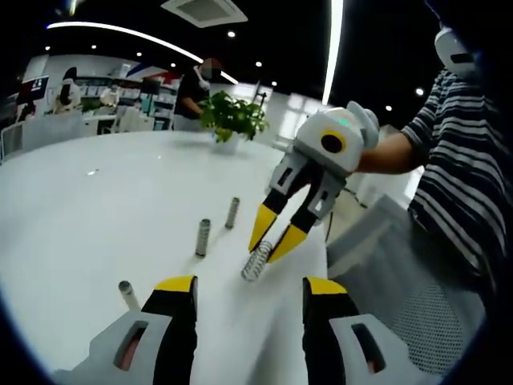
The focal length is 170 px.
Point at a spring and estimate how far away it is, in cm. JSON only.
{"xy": [255, 265], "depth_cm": 16.1}
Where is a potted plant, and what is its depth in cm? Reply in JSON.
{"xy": [234, 118], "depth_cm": 77.5}
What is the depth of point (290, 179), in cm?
18.6
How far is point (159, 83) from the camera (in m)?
2.70
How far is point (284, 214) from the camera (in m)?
0.41
